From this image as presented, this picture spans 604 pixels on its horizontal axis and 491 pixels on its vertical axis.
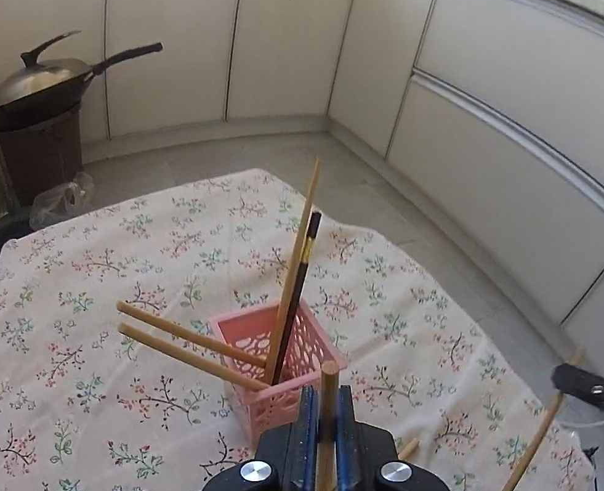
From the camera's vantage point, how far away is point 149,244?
46.1cm

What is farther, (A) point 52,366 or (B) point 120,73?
(B) point 120,73

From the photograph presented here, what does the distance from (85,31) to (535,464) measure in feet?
4.362

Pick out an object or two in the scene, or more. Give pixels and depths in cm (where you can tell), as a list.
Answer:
- black chopstick (295, 297): 28.9 cm
- thick wooden chopstick (327, 395)
- floral tablecloth (95, 334): 35.1 cm
- pink perforated basket (292, 365): 30.8 cm
- lidded wok (40, 81): 65.2 cm

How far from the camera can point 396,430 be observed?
317mm

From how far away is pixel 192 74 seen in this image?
1.099 m

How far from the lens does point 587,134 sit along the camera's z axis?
583 millimetres

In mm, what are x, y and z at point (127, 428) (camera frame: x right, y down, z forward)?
(-159, 155, 283)

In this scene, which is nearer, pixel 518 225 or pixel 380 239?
pixel 380 239

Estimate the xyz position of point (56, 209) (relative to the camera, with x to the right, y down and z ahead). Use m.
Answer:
(-0.514, -0.096, 0.678)

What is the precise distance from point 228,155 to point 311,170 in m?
0.284

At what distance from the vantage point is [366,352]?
38.4cm

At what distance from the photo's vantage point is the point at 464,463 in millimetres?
294

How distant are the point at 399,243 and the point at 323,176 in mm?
363

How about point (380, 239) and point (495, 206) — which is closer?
point (380, 239)

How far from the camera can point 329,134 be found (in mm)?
1488

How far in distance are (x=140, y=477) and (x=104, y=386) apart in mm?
98

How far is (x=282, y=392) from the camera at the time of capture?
0.232m
